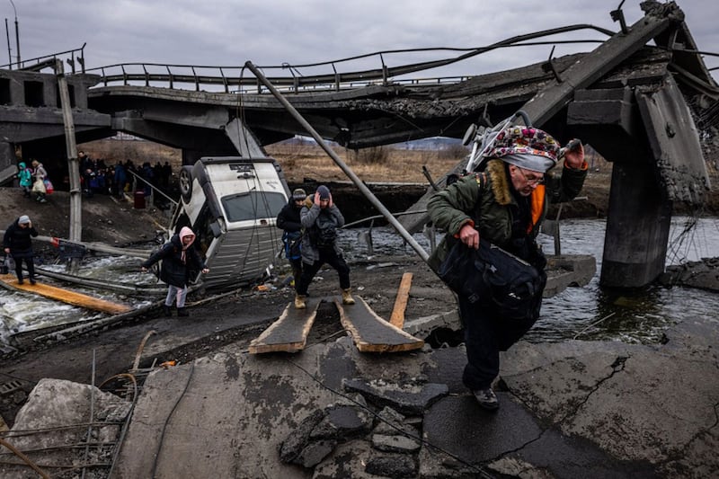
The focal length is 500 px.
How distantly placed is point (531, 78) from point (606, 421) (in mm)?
12844

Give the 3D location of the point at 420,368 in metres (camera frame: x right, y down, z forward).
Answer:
(0.52, 1.10, 4.27)

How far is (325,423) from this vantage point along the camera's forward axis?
3.42 metres

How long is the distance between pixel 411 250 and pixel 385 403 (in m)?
15.9

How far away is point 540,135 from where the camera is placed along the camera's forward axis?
3312 millimetres

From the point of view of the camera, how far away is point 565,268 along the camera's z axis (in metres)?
12.1

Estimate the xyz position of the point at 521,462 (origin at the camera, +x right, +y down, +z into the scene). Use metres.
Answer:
(1.02, 1.40, 3.14)

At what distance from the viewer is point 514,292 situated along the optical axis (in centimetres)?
322

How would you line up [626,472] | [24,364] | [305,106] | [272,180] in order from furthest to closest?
[305,106] → [272,180] → [24,364] → [626,472]

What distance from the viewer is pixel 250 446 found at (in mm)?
3504

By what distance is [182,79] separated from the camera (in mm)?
25031

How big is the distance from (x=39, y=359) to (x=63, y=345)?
0.68 metres

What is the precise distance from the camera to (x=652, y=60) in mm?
12234

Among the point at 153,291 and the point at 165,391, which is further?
the point at 153,291

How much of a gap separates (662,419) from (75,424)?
166 inches

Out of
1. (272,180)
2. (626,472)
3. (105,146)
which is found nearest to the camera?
(626,472)

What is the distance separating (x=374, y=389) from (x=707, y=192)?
11.2 metres

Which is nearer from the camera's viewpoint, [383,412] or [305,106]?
[383,412]

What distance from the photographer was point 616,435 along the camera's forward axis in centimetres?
337

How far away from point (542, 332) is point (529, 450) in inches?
306

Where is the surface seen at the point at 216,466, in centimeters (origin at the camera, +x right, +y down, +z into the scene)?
(-96, 153, 336)

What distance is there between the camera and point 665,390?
3801 millimetres

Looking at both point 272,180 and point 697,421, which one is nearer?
point 697,421
